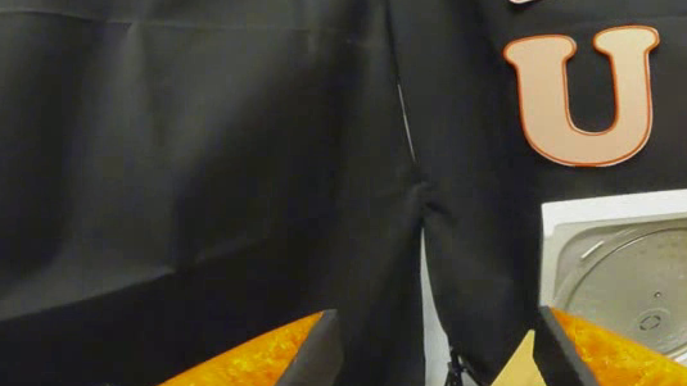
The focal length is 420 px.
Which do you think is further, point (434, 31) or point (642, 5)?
point (434, 31)

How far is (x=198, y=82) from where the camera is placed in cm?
59.0

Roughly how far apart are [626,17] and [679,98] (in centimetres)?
21.8

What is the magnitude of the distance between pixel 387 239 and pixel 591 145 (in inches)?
20.94

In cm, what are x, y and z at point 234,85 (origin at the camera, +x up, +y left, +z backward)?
(19.4, 18.6, -64.0)

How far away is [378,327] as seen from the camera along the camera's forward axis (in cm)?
98.6

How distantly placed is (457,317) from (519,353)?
40.6 centimetres

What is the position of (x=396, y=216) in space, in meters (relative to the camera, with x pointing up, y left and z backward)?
(-0.066, -0.129, -1.014)

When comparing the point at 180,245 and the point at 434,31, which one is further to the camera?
the point at 434,31

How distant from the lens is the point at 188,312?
1.916 feet

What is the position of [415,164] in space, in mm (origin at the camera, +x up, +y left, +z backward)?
(84, -189, -1068)

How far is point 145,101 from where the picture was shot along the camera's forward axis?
524mm

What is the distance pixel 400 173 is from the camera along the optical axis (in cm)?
102.2

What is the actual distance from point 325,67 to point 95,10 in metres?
0.492

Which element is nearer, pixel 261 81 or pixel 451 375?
pixel 261 81

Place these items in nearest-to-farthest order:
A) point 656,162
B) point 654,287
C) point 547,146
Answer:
point 654,287
point 656,162
point 547,146

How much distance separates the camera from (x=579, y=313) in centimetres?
32.7

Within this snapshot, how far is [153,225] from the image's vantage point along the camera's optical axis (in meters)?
0.541

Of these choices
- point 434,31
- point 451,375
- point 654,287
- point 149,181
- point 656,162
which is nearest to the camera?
point 654,287

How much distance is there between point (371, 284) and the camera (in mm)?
946

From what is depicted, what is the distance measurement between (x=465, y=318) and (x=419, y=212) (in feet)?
1.238

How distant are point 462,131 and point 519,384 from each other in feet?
2.212

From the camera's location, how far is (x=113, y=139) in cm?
49.1
